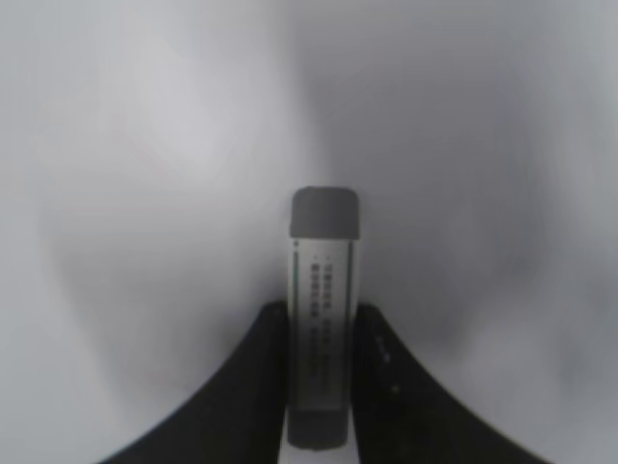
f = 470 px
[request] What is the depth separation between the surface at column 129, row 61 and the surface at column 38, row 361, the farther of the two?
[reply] 2.6 cm.
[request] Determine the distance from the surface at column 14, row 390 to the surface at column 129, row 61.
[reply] 9.1 cm.
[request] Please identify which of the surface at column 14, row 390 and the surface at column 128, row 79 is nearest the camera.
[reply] The surface at column 128, row 79.
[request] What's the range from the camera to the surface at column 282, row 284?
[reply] 11.5 cm.
